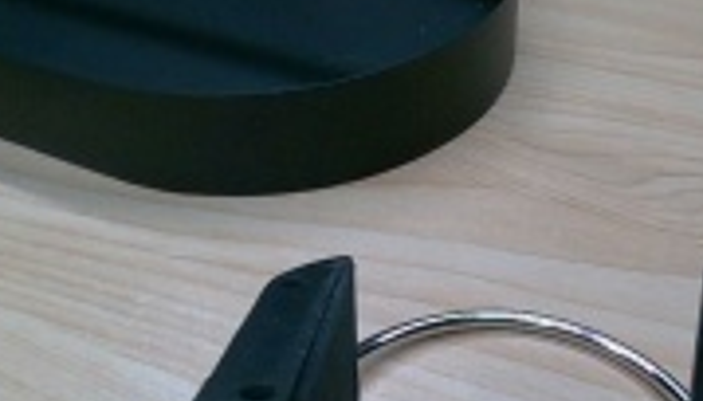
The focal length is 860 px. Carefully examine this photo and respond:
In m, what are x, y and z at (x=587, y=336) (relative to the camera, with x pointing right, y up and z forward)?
(0.051, -0.029, 0.177)

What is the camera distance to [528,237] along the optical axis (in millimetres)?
205

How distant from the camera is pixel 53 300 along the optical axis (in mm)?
200

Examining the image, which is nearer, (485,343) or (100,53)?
(485,343)

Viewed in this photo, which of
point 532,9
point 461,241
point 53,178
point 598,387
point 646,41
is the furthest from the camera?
point 532,9

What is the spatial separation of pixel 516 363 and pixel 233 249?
75 mm

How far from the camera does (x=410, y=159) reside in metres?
0.231

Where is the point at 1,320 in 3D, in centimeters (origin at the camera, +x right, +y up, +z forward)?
(-7.6, -2.7, 19.7)

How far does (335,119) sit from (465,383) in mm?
75

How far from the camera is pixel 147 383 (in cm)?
17.9

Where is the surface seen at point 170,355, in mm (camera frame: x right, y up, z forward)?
(-38, -33, 184)

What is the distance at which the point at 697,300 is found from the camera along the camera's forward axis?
0.604 feet

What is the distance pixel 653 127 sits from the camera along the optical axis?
236 millimetres

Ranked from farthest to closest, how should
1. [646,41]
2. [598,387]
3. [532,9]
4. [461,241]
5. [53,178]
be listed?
[532,9] > [646,41] > [53,178] > [461,241] > [598,387]

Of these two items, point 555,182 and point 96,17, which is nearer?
point 555,182

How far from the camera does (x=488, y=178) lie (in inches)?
8.79

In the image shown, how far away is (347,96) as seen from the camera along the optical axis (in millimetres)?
210

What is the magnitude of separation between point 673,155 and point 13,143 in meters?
0.180

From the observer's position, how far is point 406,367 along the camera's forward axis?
176 mm

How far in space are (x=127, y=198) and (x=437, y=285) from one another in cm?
8.5

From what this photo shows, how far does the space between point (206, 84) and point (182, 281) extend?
0.274 ft

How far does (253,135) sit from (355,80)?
1.10 inches

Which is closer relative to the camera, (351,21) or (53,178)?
(53,178)
